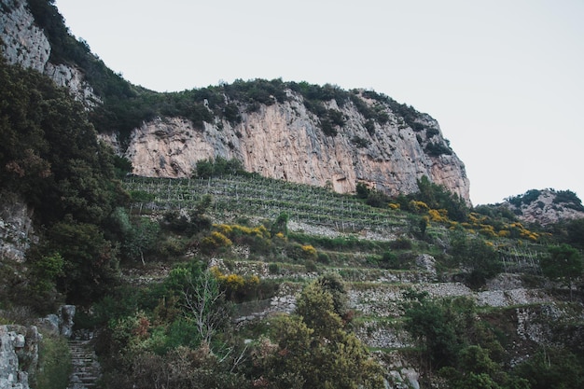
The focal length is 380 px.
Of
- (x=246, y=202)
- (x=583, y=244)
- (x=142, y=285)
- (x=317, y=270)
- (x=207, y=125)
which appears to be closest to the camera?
(x=142, y=285)

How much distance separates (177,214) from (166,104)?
31.7 metres

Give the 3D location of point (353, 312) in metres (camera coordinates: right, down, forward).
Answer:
(2.86, 5.51, 17.83)

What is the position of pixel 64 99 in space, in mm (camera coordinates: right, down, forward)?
(-13616, -5703, 22812)

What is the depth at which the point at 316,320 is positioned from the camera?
533 inches

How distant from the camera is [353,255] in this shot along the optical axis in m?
31.4

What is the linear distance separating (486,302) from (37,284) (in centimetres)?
2542

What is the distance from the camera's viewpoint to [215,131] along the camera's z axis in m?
57.0

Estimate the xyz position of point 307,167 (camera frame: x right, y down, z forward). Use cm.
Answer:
(248, -436, 6141)

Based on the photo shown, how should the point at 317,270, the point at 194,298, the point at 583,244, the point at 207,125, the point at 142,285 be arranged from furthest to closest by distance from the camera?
the point at 207,125 → the point at 583,244 → the point at 317,270 → the point at 142,285 → the point at 194,298

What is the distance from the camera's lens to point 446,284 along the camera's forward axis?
2703 centimetres

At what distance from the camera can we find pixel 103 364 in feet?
45.4

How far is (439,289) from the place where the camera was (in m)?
26.1

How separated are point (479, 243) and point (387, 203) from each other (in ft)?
76.8

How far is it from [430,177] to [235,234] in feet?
186

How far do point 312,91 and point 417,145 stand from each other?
23.8 metres

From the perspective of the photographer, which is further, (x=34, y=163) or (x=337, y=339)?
(x=34, y=163)

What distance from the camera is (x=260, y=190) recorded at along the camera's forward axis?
4312 centimetres

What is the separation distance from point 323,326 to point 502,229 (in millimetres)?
49466

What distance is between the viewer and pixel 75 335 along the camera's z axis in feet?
55.6

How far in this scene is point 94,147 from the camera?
940 inches

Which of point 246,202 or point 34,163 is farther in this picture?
point 246,202

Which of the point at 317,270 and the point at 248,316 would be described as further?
the point at 317,270
